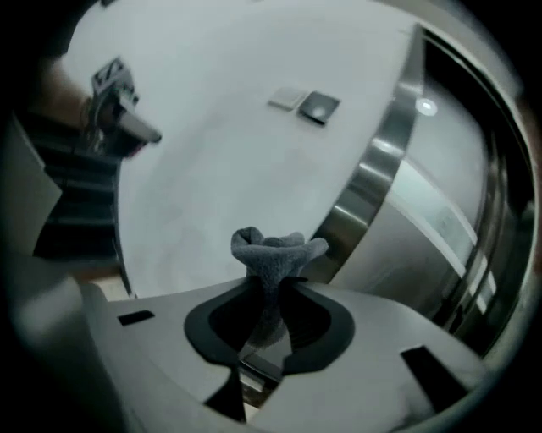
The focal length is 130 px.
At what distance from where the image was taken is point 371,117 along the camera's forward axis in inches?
8.77

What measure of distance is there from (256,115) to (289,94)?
0.114 m

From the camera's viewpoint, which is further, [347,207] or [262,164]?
[262,164]

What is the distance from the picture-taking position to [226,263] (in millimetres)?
317

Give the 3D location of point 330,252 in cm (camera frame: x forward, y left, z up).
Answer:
(22.0, -11.1, -7.9)

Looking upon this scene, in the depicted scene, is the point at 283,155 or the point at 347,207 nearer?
the point at 347,207

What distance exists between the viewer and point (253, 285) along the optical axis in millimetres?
86

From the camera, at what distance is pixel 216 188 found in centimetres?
33.8

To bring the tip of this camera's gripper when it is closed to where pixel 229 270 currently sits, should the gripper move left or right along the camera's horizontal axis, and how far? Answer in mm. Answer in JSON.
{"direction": "left", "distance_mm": 106}

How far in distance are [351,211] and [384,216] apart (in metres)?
0.086

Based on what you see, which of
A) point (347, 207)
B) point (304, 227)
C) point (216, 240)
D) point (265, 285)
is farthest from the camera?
point (216, 240)

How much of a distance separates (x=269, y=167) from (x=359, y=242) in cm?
25.1

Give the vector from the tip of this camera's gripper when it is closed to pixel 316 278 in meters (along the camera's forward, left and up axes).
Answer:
(0.118, -0.095, -0.082)

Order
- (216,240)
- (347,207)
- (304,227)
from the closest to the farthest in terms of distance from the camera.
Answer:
(347,207), (304,227), (216,240)

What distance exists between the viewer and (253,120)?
0.317 meters

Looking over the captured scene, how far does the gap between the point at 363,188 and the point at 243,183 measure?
10.50 inches

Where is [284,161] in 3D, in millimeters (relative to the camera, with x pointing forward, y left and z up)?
(284, -31, 116)

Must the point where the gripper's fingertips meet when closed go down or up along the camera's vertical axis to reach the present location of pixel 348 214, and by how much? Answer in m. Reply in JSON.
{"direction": "up", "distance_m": 0.046}

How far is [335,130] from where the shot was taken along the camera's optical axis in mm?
251

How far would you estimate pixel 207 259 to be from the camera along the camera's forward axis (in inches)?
13.32

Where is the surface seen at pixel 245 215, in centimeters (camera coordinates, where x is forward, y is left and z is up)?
(30.6, 6.5, -1.2)

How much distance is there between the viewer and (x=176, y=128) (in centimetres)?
43.9

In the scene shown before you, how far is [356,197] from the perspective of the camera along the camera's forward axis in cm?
20.9

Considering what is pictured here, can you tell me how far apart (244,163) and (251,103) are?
21.3 cm

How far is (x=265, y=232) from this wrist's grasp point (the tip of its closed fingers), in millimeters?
181

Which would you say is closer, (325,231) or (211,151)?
(325,231)

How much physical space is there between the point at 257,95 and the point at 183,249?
0.563 metres
